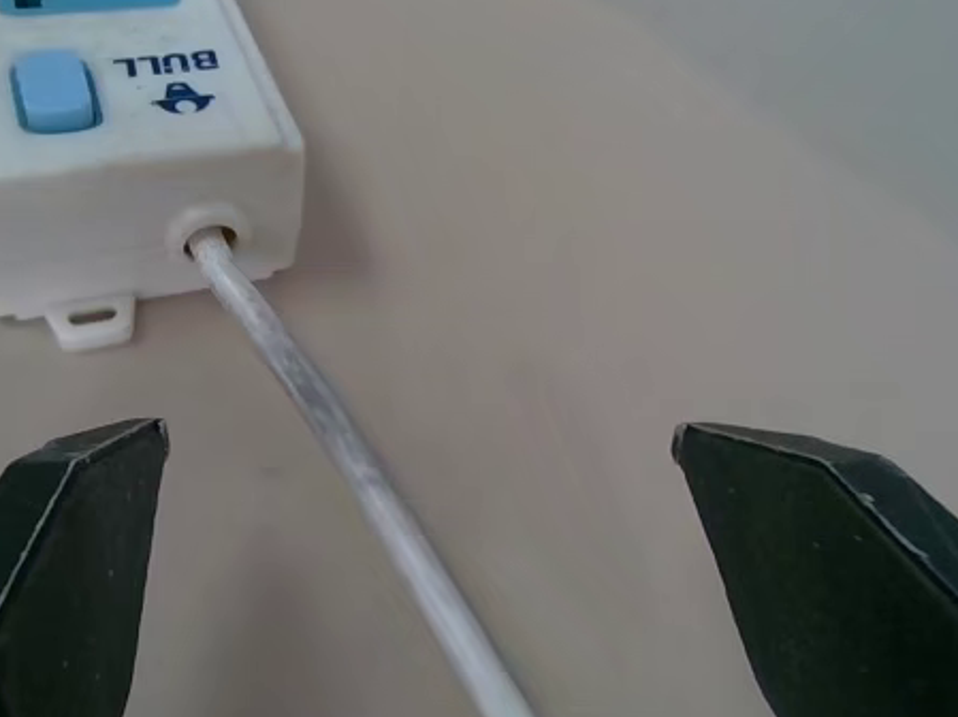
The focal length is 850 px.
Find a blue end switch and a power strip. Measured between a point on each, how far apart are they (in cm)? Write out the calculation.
Blue end switch: at (54, 86), depth ≈ 14.6 cm
Power strip: at (120, 124), depth ≈ 14.7 cm
Gap across the image ≈ 1.3 cm
Depth gap = 14.7 - 14.6 = 0.1 cm
Straight-line distance = sqrt(gap across the image^2 + depth gap^2) = sqrt(1.3^2 + 0.1^2) = 1.3 cm
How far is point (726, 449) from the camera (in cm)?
9.1
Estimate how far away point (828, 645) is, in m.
0.074
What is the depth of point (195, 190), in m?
0.151
